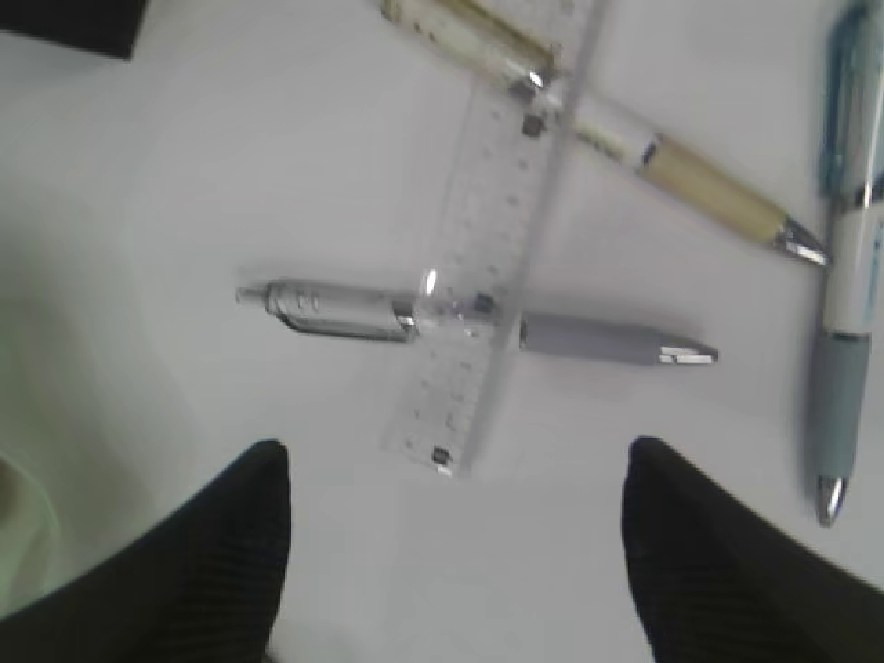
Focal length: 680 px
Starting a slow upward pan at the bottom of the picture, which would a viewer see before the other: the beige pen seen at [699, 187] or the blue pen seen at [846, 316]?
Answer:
the blue pen
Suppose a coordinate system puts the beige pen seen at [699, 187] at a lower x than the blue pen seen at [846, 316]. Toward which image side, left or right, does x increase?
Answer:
right
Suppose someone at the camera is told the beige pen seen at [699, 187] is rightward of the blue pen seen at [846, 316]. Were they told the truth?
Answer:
no
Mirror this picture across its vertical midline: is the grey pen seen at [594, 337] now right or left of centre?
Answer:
left
